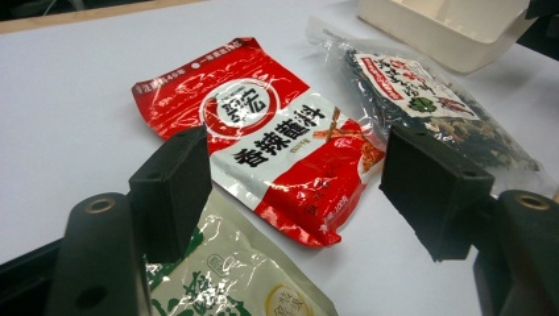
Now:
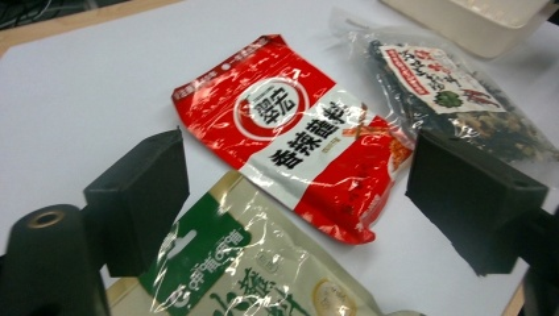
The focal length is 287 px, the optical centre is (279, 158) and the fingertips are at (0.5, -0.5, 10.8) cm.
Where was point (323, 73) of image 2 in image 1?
[297, 76]
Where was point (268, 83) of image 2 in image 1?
[239, 84]
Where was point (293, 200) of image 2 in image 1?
[254, 200]
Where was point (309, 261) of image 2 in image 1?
[265, 265]
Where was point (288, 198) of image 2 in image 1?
[249, 197]
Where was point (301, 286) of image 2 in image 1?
[254, 292]
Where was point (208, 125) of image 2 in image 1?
[171, 122]
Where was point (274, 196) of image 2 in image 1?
[235, 196]
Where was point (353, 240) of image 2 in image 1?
[317, 243]
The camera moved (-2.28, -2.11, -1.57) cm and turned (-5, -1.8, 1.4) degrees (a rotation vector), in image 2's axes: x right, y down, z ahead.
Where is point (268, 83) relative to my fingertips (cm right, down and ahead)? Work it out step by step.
Same point in image 1: (239, 84)
Lens distortion: small
With the camera's turn undone = (239, 84) rotated by (5, 1.8, -1.4) degrees = (245, 58)
Parallax in y = 58 − 83 = -25 px
Pixels from centre = 58 − 158 = -100 px
Depth = (focal length × move down − pixels from centre × move ahead) / parallax = (287 × (-2.11) − (-100) × (-1.57)) / (-25) = (-605.57 − 157) / (-25) = -762.57 / (-25) = 30.5 cm
Right of the camera = (x − centre x) × depth / focal length = (268 − 279) × 30.5 / 287 = -1.2 cm
Down from the camera = (y − centre y) × depth / focal length = (83 − 158) × 30.5 / 287 = -8.0 cm
From the fingertips = (right, down, depth) − fingertips = (-1.2, -8.0, 30.5) − (0.5, -0.5, 10.8) = (-1.7, -7.5, 19.7) cm
Between the fingers? no
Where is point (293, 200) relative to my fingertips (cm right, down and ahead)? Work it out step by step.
Same point in image 1: (254, 200)
Lens distortion: small
With the camera's turn undone = (254, 200) rotated by (5, 1.8, -1.4) degrees = (264, 175)
Parallax in x = 264 − 293 = -29 px
Pixels from centre = 264 − 279 = -15 px
Depth = (focal length × move right − pixels from centre × move ahead) / parallax = (287 × (-2.28) − (-15) × (-1.57)) / (-29) = (-654.36 − 23.55) / (-29) = -677.91 / (-29) = 23.4 cm
Right of the camera = (x − centre x) × depth / focal length = (293 − 279) × 23.4 / 287 = 1.1 cm
Down from the camera = (y − centre y) × depth / focal length = (200 − 158) × 23.4 / 287 = 3.4 cm
From the fingertips = (right, down, depth) − fingertips = (1.1, 3.4, 23.4) − (0.5, -0.5, 10.8) = (0.6, 3.9, 12.6) cm
Between the fingers? no
